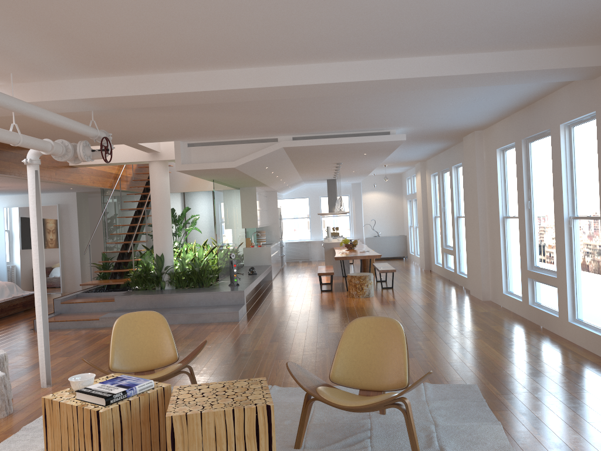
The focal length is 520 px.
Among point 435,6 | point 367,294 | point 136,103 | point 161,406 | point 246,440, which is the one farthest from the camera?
point 367,294

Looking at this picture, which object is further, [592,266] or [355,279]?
[355,279]

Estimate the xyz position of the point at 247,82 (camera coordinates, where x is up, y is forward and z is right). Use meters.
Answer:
(1.24, 4.52, -0.46)

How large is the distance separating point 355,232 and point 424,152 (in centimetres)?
681

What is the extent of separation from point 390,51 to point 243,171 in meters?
4.60

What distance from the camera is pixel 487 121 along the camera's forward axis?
7384mm

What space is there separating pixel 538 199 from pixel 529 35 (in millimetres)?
2911

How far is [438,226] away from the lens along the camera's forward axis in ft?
40.1

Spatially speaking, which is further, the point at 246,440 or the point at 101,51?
the point at 101,51

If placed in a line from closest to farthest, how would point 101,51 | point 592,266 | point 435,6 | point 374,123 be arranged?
point 435,6
point 101,51
point 592,266
point 374,123

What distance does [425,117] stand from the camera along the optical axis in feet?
22.3

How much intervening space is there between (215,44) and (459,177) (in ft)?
24.3

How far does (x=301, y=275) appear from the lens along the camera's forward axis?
13228 mm

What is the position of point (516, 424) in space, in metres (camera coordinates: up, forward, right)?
(-1.35, 3.55, 1.47)

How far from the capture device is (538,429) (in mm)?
3444

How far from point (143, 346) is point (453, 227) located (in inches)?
298

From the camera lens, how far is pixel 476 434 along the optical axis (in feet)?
11.2

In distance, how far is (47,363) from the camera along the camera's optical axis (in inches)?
197

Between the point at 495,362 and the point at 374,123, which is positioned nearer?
the point at 495,362

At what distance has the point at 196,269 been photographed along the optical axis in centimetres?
883

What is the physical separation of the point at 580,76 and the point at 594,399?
9.15ft

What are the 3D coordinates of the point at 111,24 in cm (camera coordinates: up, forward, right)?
(131, 338, -123)

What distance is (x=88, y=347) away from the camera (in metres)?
6.49
